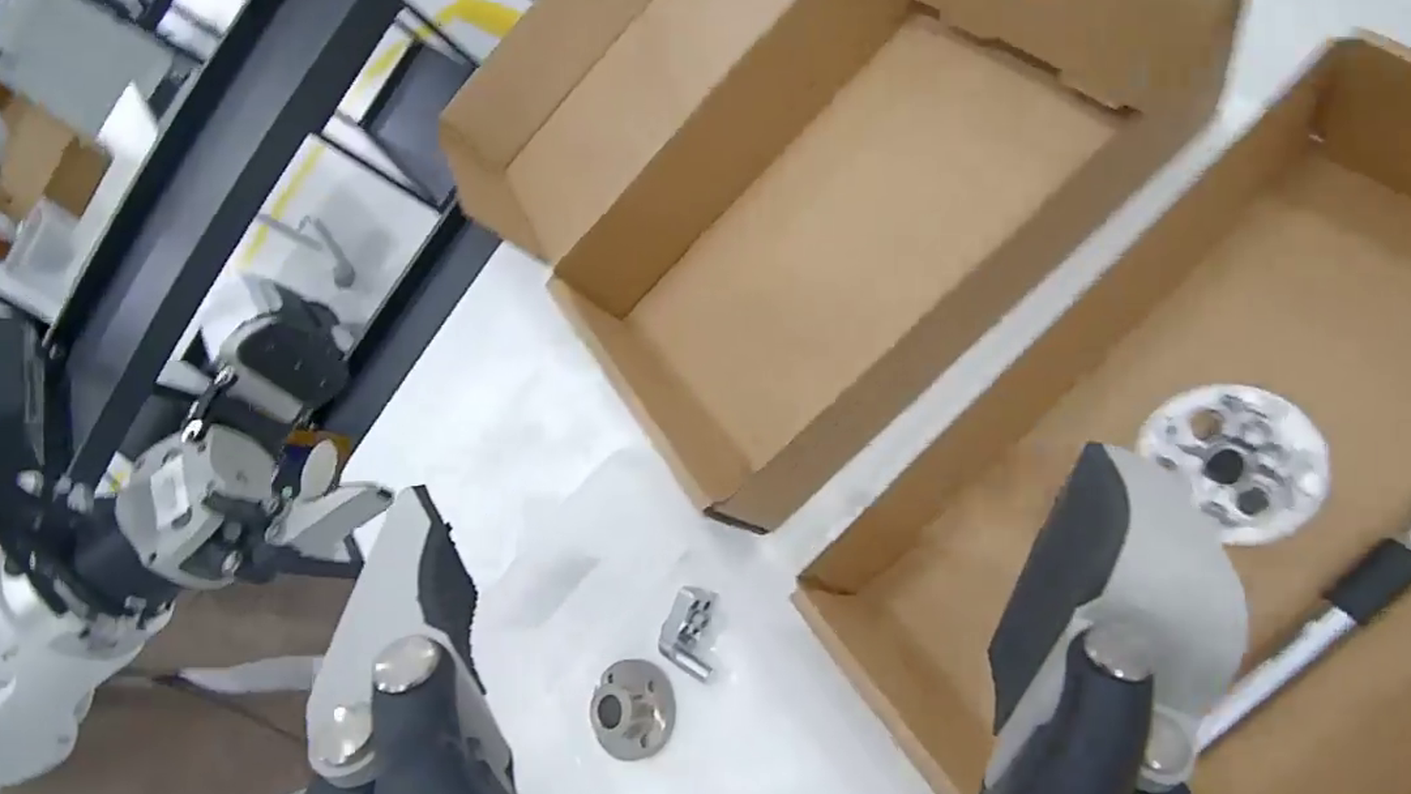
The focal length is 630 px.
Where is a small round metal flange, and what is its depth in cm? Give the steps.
Position in the image: (624, 709)
Edge pixels: (633, 660), (633, 760)
Size in the image = 760 - 660 = 100 px
Actual size: about 5.4 cm
Distance from the camera = focal length * actual size / size in the image = 630 * 5.4 / 100 = 34.0 cm
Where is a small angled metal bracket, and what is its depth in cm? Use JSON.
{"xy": [693, 634], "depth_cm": 35.8}
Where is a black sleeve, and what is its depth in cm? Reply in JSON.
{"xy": [1379, 583], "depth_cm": 22.9}
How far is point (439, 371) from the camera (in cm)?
54.1
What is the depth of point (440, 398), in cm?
53.0
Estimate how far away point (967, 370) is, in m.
0.334
